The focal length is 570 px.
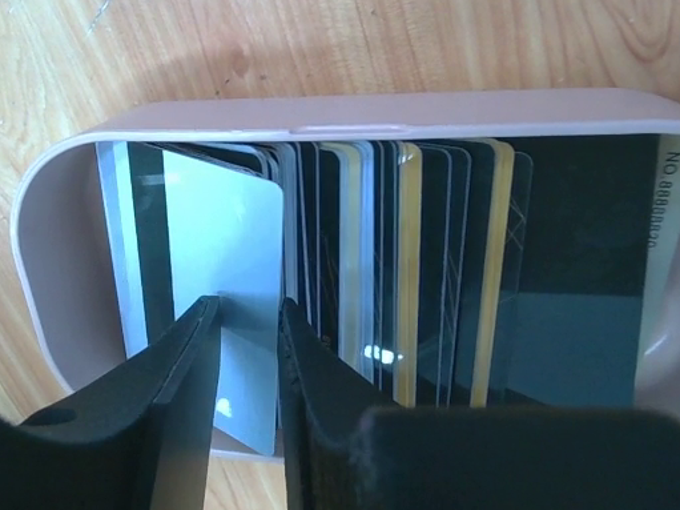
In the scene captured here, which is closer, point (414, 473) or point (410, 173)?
point (414, 473)

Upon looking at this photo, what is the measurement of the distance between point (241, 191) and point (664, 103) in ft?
0.312

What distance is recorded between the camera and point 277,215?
131 millimetres

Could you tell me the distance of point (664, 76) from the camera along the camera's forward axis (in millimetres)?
150

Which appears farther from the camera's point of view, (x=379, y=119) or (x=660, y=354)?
(x=660, y=354)

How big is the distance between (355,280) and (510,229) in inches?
1.61

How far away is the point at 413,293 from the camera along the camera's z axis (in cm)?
15.8

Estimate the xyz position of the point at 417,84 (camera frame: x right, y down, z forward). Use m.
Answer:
(0.021, -0.047, 0.158)

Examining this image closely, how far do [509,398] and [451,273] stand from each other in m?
0.044

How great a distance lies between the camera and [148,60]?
0.164 metres

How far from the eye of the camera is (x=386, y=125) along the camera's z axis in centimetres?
12.2

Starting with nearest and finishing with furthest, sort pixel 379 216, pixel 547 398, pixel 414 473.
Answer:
pixel 414 473 → pixel 379 216 → pixel 547 398

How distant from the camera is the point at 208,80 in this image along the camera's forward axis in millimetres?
165

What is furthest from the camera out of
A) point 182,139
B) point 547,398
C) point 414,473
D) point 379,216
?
point 547,398

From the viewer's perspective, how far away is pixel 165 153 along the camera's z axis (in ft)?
0.438

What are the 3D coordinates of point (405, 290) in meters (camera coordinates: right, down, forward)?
(0.017, 0.010, 0.157)

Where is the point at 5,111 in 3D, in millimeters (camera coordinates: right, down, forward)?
(-112, -48, 178)

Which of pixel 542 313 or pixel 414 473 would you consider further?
pixel 542 313

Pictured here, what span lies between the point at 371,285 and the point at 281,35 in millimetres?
74

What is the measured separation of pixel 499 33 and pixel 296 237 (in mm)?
74

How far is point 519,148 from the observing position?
139 mm

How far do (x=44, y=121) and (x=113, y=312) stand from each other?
67 millimetres

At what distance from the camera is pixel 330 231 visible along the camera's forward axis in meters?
0.150
